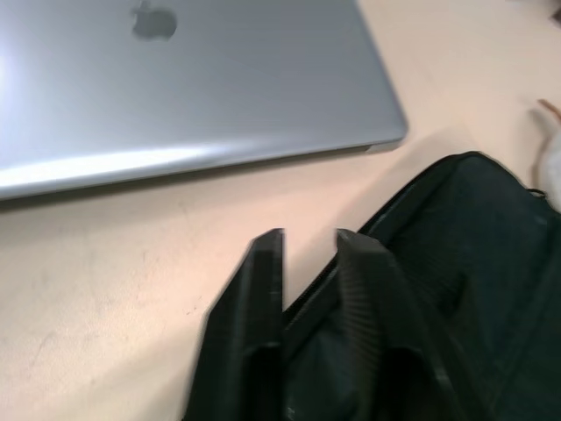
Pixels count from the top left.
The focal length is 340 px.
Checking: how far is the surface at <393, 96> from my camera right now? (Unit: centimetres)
The camera is 24.7 centimetres from the surface at <393, 96>.
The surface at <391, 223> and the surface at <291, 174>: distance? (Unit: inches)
Approximately 2.8 inches.
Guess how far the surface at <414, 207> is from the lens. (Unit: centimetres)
It's 20.9 centimetres away.
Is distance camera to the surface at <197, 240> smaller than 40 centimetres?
yep
